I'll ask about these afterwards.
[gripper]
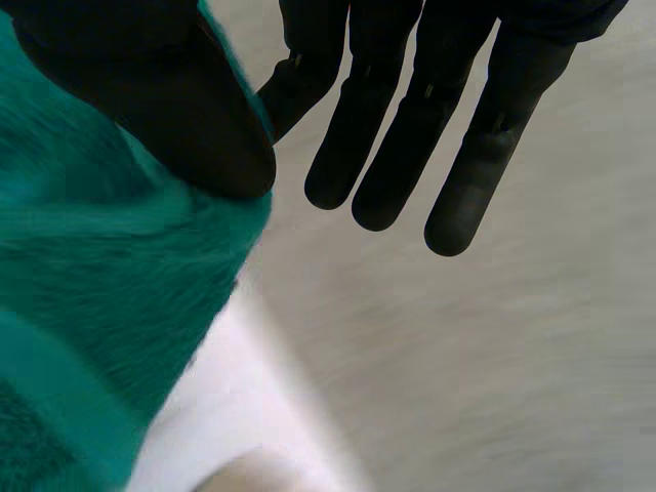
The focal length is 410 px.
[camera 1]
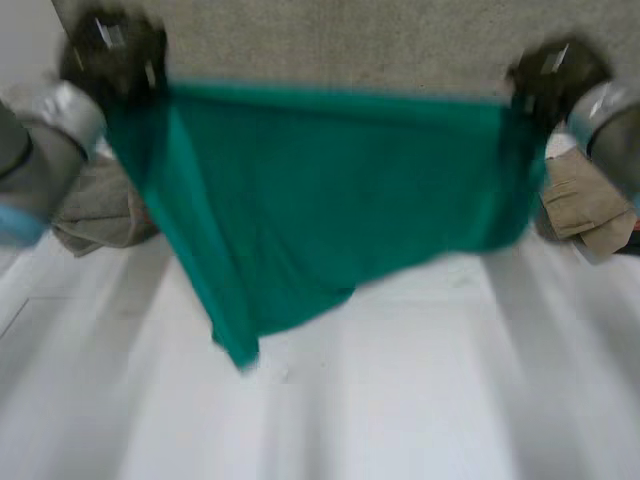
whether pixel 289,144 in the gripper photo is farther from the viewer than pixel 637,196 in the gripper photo yes
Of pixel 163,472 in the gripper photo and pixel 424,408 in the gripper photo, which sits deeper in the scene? pixel 424,408 in the gripper photo
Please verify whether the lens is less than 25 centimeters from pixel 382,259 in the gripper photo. no
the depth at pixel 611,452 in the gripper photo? around 45.2 centimeters
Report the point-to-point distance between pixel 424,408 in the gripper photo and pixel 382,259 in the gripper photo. around 19.9 centimeters
